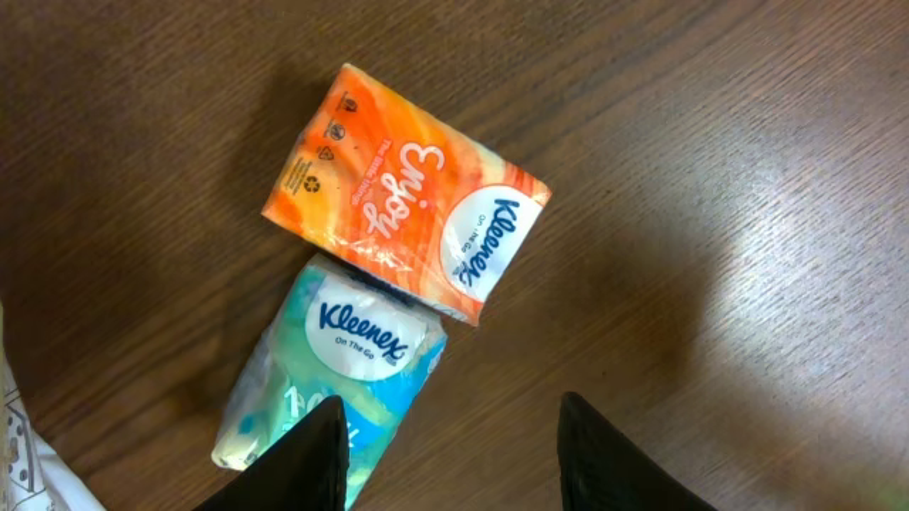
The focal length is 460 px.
Which ways, and how much each, should the gripper shift so its fingertips land on the orange packet? I need it in millimetres.
18 to the left, 29 up, 60 forward
